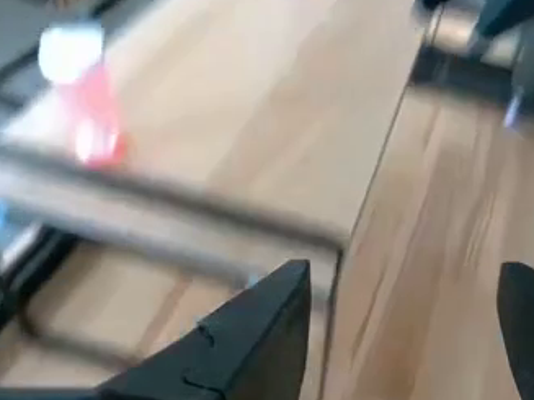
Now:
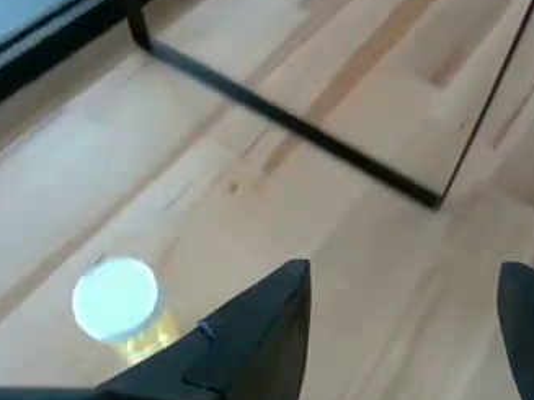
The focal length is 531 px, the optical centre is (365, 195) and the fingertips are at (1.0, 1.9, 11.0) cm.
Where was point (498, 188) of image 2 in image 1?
[361, 396]
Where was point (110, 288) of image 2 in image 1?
out of view
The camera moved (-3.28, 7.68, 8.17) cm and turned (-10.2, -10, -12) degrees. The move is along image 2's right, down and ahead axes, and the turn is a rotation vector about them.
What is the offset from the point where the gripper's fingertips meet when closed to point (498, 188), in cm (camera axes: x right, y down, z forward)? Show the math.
Same point in image 1: (361, 396)
Lens distortion: small
Without the rotation = (361, 396) rotated by (10.2, 10, 12) degrees = (421, 300)
Shift in y = 300 − 188 = 112 px
Pixels from centre = 300 − 195 = 105 px
Depth = (focal length × move down − pixels from centre × move ahead) / shift = (531 × 7.68 − 105 × 8.17) / 112 = (4078.08 − 857.85) / 112 = 3220.23 / 112 = 28.8 cm
Right of the camera = (x − centre x) × depth / focal length = (498 − 365) × 28.8 / 531 = 7.2 cm
Down from the camera = (y − centre y) × depth / focal length = (188 − 195) × 28.8 / 531 = -0.4 cm
Offset = (right, down, depth) − fingertips = (7.2, -0.4, 28.8) − (1.0, 1.9, 11.0) = (6.2, -2.3, 17.8) cm
Is that point where the fingertips would close? no
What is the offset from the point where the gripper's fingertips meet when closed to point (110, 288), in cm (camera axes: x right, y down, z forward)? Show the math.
Same point in image 1: out of view, so can't triangulate
Depth ≈ 17.0 cm
Right of the camera = (x − centre x) × depth / focal length = (110 − 365) × 17.0 / 531 = -8.2 cm
Down from the camera = (y − centre y) × depth / focal length = (288 − 195) × 17.0 / 531 = 3.0 cm
Offset = (right, down, depth) − fingertips = (-8.2, 3.0, 17.0) − (1.0, 1.9, 11.0) = (-9.2, 1.1, 6.0) cm
Is that point where the fingertips would close? no
